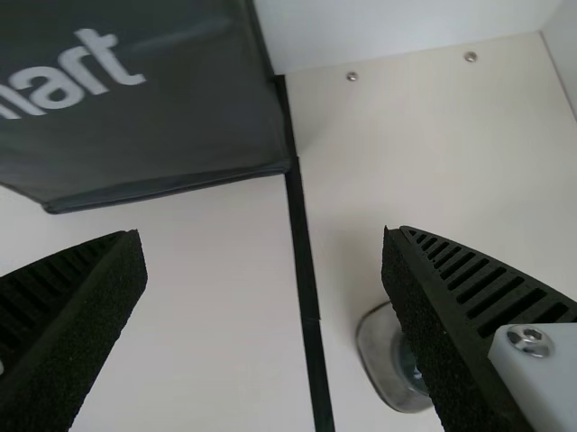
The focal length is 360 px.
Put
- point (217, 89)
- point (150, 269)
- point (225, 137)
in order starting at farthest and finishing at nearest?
point (150, 269) → point (225, 137) → point (217, 89)

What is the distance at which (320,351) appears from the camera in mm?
340

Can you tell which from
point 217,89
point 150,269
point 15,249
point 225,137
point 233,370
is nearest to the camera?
point 217,89

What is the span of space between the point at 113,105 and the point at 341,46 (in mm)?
272

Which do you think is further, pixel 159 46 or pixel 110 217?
pixel 110 217

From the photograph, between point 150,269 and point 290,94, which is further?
point 290,94

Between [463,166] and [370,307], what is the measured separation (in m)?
0.18

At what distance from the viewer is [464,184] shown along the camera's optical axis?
0.37m

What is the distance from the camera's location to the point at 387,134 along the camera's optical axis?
397 mm

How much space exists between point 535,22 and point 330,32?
23.8 centimetres

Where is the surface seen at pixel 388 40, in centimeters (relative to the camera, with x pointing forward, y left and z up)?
(40.5, -11.4, 20.2)

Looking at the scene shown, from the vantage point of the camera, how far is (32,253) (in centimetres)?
40.6

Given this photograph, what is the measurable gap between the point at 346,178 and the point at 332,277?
0.358ft

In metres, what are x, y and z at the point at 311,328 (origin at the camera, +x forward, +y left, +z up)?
(0.347, -0.022, -0.110)

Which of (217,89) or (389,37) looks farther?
(389,37)

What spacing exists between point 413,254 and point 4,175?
381 mm

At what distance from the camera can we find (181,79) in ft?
0.76

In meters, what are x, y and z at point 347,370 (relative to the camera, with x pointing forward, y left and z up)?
(0.332, -0.055, -0.146)

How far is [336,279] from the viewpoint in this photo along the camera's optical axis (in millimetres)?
358

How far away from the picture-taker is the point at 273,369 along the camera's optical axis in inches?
13.38

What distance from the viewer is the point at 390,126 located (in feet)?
1.31

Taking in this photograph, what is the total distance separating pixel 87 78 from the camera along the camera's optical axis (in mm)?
213

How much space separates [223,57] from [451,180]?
0.882 ft
